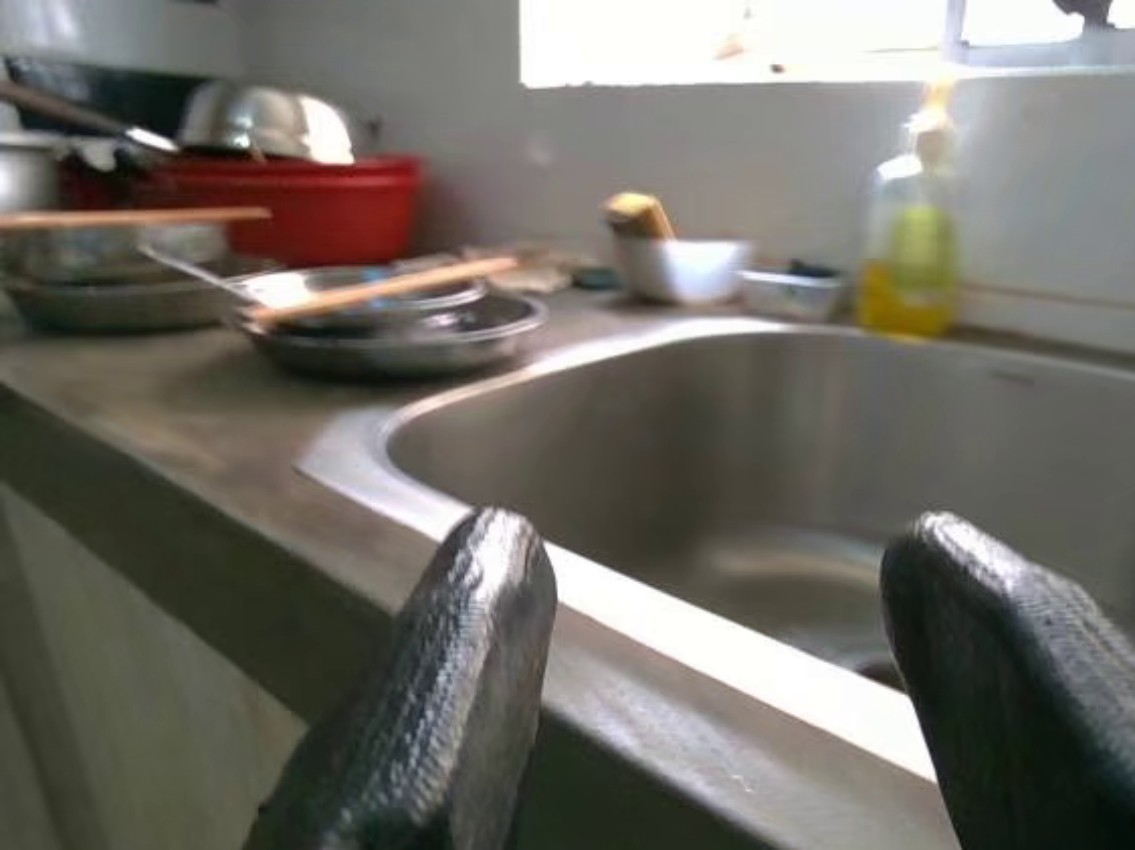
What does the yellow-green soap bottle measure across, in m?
0.061 m.
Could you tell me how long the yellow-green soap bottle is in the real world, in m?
0.198 m.
